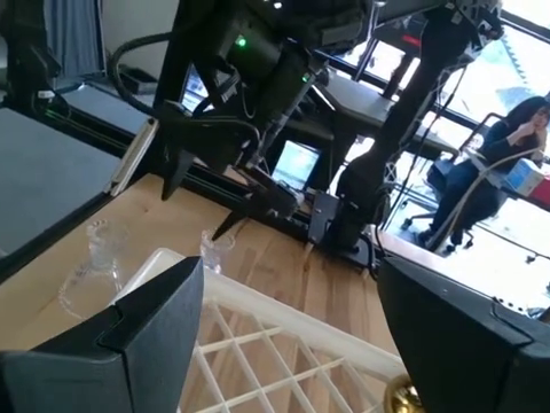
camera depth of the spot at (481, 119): 337 centimetres
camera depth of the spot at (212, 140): 33 centimetres
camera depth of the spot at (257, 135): 34 centimetres
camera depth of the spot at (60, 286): 38 centimetres
